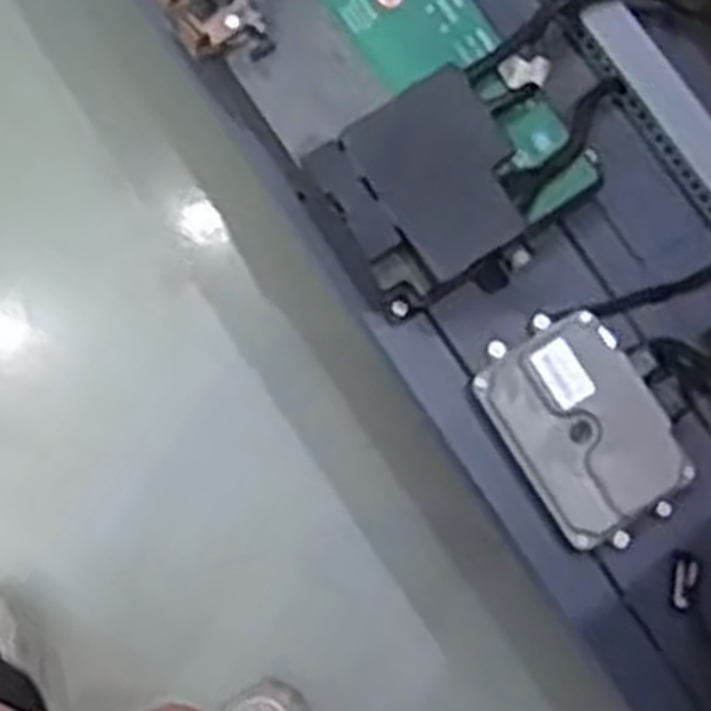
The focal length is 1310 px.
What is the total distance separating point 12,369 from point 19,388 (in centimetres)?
2.7

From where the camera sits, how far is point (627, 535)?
1049 mm

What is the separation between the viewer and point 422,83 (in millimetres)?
1001

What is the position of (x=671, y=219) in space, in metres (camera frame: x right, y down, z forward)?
(0.263, -0.114, 1.088)

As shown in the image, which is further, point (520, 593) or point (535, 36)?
point (520, 593)

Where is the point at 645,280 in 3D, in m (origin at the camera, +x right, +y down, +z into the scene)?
(0.242, -0.063, 1.094)

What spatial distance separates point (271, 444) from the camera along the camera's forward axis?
4.580ft

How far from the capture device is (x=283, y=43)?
1.035 metres

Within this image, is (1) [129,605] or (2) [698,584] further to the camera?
(1) [129,605]

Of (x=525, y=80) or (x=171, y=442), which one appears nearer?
(x=525, y=80)

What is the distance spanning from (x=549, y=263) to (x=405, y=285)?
140mm

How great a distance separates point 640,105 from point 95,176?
709 millimetres

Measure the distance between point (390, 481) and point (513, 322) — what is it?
0.381 meters

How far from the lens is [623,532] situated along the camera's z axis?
41.36 inches

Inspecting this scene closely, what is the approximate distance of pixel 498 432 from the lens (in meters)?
1.051

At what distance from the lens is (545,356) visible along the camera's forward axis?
1.034 m

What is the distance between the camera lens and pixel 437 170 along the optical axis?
999mm

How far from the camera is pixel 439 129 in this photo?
999mm

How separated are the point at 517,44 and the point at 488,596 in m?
0.623

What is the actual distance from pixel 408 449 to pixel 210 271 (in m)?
0.295

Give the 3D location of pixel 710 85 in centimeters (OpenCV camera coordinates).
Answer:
(30.4, -23.1, 111.0)
